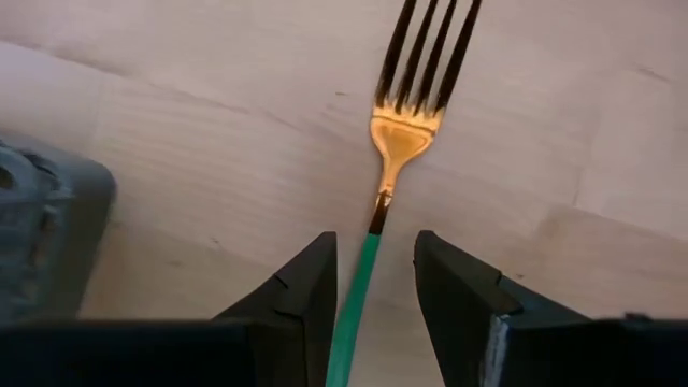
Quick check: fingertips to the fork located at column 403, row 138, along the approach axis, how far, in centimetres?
1.8 centimetres.
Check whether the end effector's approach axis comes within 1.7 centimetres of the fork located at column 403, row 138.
Nope.
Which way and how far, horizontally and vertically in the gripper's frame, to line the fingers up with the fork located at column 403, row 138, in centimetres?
Right 0.9 centimetres; up 3.2 centimetres.
